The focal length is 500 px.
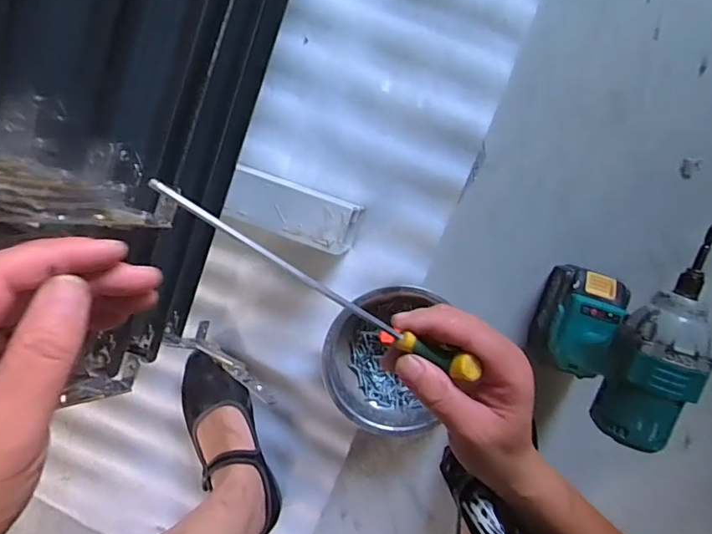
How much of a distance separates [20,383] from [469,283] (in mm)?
508

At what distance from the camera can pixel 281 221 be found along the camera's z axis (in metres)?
0.551

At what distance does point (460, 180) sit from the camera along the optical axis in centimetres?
60.4

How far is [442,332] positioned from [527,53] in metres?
0.438

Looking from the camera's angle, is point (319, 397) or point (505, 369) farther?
point (319, 397)

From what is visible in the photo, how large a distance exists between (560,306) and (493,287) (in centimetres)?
9.3

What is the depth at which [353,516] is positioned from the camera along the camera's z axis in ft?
2.282

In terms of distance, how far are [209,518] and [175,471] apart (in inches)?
8.24

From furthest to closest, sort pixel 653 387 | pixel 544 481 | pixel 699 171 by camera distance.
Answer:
pixel 699 171 → pixel 653 387 → pixel 544 481

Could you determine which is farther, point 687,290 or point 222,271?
point 222,271

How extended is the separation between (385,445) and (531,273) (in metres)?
0.306

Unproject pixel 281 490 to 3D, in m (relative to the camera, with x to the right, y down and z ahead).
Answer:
(-0.102, 0.310, 0.704)

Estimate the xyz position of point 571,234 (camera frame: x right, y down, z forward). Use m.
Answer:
(0.269, -0.041, 0.612)

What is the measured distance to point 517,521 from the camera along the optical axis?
0.333 meters

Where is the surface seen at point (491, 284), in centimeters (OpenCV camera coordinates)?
(17.0, 2.2, 62.0)

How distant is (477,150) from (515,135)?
5.1cm

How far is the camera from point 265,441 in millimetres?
695

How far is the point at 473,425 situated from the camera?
28.6 centimetres

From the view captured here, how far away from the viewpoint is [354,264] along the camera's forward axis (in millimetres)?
638

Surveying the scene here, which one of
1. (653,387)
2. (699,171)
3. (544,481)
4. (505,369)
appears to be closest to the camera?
(505,369)

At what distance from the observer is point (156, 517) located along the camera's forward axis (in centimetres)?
72.6

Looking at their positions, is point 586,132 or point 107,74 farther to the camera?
point 586,132

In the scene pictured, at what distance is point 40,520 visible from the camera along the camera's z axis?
2.530 ft
